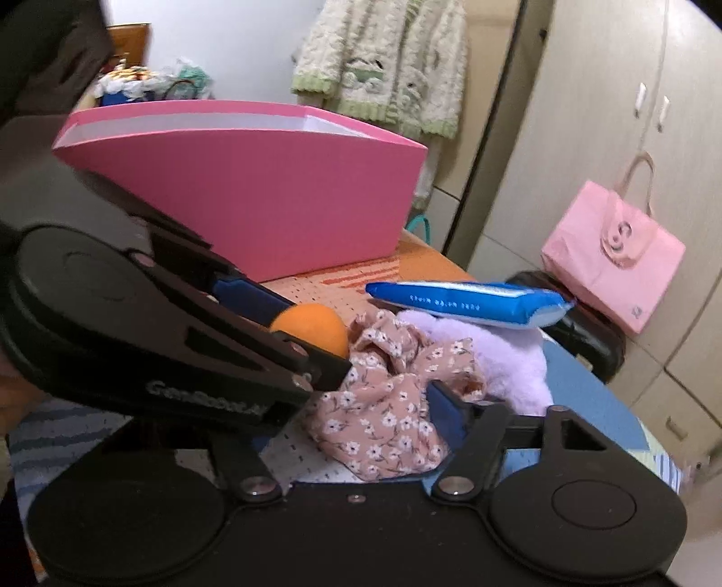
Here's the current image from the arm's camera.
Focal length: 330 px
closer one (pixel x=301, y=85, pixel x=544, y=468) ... Pixel x=544, y=468
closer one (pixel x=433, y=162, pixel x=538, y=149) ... Pixel x=538, y=149
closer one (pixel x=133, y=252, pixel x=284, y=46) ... Pixel x=133, y=252
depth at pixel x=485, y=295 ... 18cm
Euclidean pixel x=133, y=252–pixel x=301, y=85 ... 93cm
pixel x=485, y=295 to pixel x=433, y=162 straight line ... 113cm
